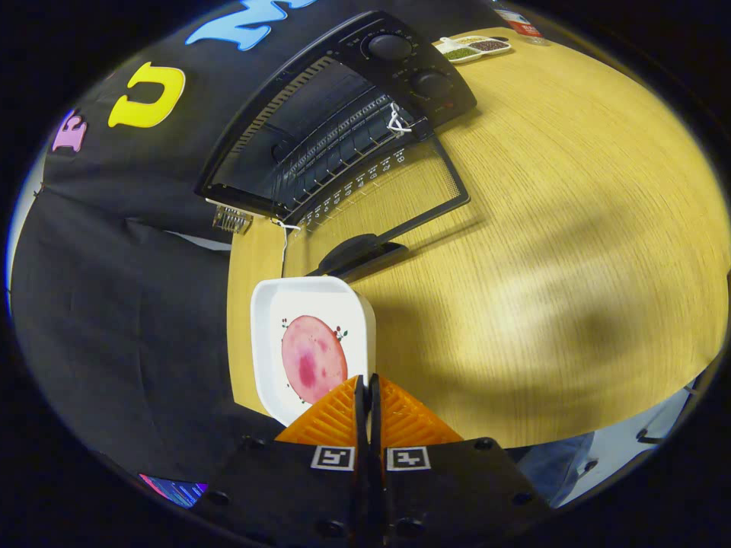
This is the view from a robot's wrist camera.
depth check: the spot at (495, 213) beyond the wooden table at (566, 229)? yes
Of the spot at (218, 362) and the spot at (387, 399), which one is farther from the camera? the spot at (218, 362)
